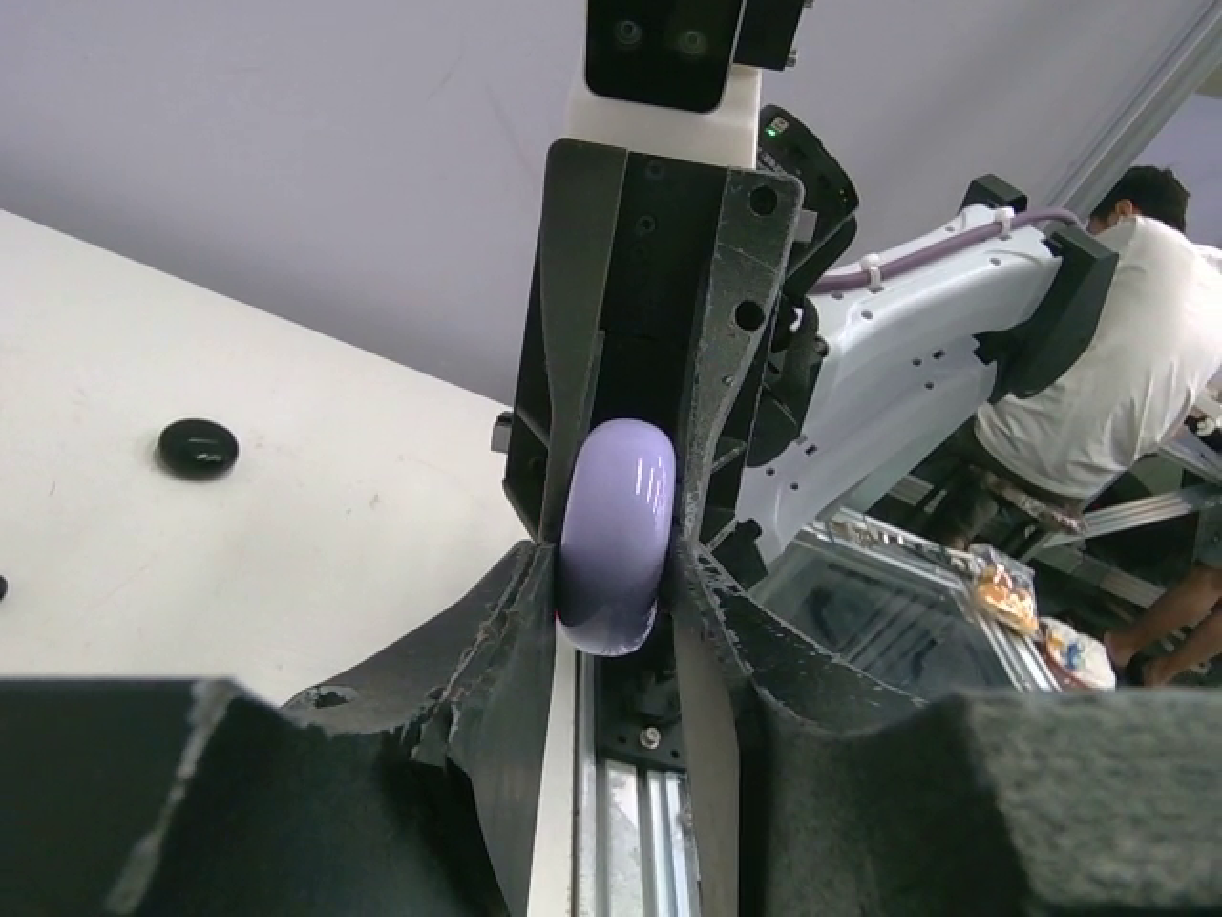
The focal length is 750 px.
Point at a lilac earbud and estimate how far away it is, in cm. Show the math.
Location: (621, 495)
Endpoints: (594, 654), (636, 421)
Apparent size = sqrt((636 - 594)^2 + (654 - 421)^2) = 237 px
True size: about 4.7 cm
Distance from the camera = focal length * true size / apparent size = 750 * 4.7 / 237 = 14.9 cm
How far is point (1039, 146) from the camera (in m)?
0.666
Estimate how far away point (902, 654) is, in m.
0.764
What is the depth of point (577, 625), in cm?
14.2
